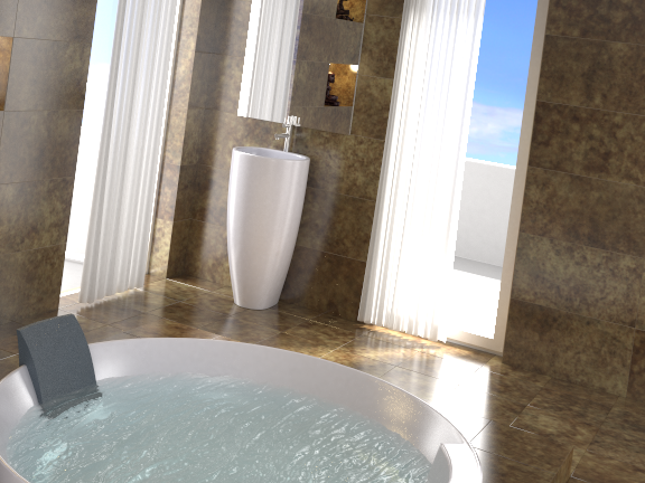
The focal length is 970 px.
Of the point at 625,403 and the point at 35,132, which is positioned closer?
the point at 35,132

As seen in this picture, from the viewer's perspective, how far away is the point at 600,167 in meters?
5.13

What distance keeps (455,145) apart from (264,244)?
3.97 feet

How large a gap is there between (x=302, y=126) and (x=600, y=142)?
1722 mm

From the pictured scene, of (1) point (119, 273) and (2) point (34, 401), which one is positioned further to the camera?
(1) point (119, 273)

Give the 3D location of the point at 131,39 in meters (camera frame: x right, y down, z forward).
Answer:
(-1.05, -1.10, 5.22)

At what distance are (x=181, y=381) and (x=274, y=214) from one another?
1.53 m

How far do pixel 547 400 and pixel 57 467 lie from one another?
2.56 m

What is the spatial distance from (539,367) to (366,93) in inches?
68.7

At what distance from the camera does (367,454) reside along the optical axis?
3883 millimetres

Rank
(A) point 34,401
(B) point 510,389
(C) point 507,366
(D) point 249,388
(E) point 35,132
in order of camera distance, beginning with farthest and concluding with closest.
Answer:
(C) point 507,366 → (B) point 510,389 → (E) point 35,132 → (D) point 249,388 → (A) point 34,401

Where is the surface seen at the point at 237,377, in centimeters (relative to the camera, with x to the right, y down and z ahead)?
(-37, 58, 444)

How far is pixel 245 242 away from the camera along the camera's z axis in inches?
221

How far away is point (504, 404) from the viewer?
4887 millimetres

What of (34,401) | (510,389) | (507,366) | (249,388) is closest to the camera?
(34,401)

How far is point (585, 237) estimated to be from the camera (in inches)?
205

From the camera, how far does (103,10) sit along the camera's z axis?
5988 mm

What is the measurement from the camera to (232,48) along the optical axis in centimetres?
598

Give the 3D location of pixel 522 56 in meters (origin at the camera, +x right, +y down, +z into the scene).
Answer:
(4.18, -3.84, 20.09)

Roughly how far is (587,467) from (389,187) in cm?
193

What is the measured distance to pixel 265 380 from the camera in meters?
4.44

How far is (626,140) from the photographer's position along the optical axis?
505 cm

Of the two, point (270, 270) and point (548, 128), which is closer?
point (548, 128)
